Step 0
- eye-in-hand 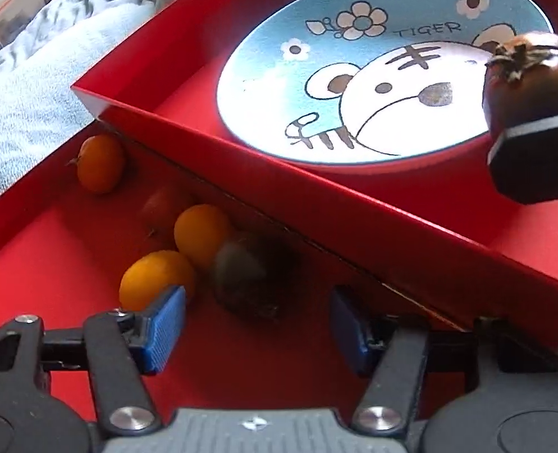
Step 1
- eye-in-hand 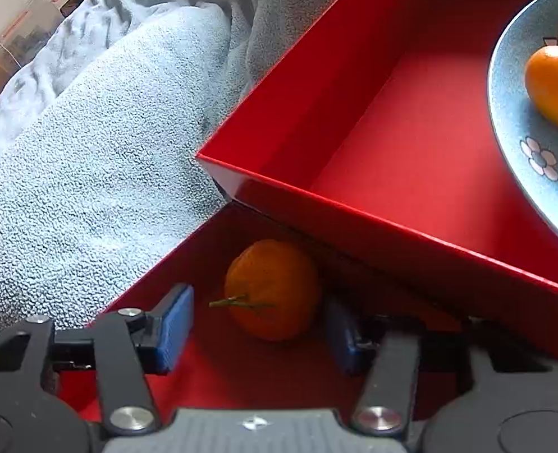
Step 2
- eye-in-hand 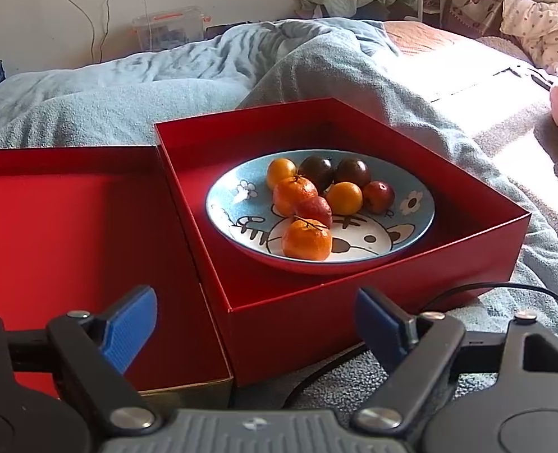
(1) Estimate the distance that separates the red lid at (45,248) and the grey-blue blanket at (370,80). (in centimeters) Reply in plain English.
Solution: Measured point to point, the red lid at (45,248) and the grey-blue blanket at (370,80) are 44.2 cm apart.
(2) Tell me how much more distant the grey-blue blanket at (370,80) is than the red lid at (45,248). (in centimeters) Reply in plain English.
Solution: Subtracting the depth of the red lid at (45,248) from that of the grey-blue blanket at (370,80) gives 18.9 cm.
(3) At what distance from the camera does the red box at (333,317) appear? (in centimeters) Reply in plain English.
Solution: The red box at (333,317) is at a depth of 24.0 cm.
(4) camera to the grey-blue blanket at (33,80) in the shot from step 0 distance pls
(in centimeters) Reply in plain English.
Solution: The z-distance from the camera to the grey-blue blanket at (33,80) in the shot from step 0 is 37.0 cm.
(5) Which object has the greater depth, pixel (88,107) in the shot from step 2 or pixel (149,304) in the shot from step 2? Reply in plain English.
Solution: Between pixel (88,107) in the shot from step 2 and pixel (149,304) in the shot from step 2, the greater distance from the camera belongs to pixel (88,107) in the shot from step 2.
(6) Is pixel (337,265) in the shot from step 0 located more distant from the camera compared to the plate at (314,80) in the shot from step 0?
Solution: No.
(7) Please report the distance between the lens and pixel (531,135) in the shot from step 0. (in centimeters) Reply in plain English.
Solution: Along the camera's viewing axis, pixel (531,135) in the shot from step 0 is 7.8 cm out.
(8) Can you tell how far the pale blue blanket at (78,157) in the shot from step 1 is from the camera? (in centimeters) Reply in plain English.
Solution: The pale blue blanket at (78,157) in the shot from step 1 sits 24.4 cm from the camera.
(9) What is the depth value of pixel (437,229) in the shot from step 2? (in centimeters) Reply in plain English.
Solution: Pixel (437,229) in the shot from step 2 appears at a camera distance of 36.1 cm.
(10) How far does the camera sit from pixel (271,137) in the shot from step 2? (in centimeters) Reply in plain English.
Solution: In camera coordinates, pixel (271,137) in the shot from step 2 has a depth of 52.1 cm.
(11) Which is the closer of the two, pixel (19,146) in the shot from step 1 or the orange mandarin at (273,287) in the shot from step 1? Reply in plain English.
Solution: Of pixel (19,146) in the shot from step 1 and the orange mandarin at (273,287) in the shot from step 1, the lower depth value goes to the orange mandarin at (273,287) in the shot from step 1.
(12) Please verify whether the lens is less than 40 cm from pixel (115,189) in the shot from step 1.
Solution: Yes.
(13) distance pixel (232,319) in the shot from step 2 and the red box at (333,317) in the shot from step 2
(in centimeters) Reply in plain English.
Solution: The distance separating pixel (232,319) in the shot from step 2 and the red box at (333,317) in the shot from step 2 is roughly 6.2 cm.
